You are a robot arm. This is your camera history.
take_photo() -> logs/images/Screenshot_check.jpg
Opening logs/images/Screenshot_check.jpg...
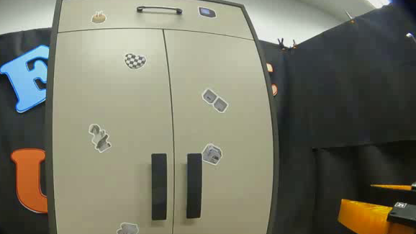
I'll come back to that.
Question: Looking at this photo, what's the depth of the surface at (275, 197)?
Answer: about 0.531 m

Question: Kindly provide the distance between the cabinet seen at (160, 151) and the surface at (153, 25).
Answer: about 0.339 m

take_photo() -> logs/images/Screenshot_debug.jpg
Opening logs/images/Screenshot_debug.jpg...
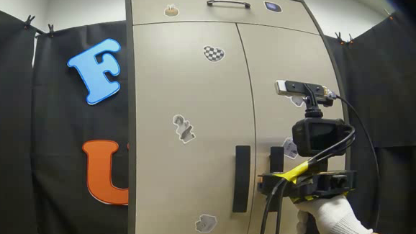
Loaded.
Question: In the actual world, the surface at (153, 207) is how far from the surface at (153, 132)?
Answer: about 0.175 m

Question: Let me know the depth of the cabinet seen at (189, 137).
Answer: about 0.458 m

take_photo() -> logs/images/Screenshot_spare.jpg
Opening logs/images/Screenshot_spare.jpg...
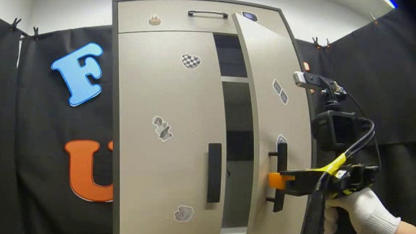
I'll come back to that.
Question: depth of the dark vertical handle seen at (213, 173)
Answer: about 0.493 m

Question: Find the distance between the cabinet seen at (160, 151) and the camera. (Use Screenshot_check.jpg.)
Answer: about 0.445 m

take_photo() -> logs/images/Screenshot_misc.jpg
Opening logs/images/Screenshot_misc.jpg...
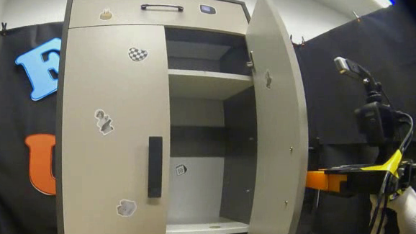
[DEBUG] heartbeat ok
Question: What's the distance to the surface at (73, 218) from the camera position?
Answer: about 0.405 m

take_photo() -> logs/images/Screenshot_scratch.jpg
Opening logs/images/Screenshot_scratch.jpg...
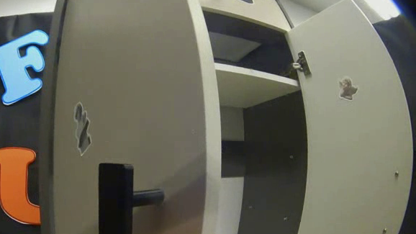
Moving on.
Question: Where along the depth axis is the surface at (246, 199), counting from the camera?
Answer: about 0.620 m

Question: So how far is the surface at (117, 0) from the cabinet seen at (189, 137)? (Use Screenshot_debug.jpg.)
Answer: about 1.262 m

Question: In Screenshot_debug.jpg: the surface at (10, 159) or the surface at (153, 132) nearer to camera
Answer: the surface at (153, 132)

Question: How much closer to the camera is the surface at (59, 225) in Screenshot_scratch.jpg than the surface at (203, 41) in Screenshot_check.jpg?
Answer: 0.353 m

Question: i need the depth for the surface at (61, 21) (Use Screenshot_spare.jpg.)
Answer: about 1.165 m

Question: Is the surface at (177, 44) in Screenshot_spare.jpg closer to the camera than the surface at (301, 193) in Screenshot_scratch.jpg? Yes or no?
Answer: no

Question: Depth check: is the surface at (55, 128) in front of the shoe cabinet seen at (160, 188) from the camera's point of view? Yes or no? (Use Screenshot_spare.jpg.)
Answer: no

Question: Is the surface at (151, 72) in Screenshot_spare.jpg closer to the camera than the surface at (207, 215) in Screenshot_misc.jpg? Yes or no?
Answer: yes

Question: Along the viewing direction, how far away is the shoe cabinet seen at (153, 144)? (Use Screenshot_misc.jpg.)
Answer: about 0.470 m

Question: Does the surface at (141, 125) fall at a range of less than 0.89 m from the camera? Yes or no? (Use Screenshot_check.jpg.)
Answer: yes

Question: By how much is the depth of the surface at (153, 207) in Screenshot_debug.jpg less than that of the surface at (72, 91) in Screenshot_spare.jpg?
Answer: 0.458 m

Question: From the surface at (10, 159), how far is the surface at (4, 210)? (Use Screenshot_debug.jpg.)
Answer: about 0.235 m

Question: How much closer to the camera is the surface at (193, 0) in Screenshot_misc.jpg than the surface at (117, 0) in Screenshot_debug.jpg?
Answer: 0.617 m

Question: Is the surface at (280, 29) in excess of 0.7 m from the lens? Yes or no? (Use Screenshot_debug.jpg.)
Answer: no

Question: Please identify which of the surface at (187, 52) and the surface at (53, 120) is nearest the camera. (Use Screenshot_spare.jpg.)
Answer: the surface at (187, 52)

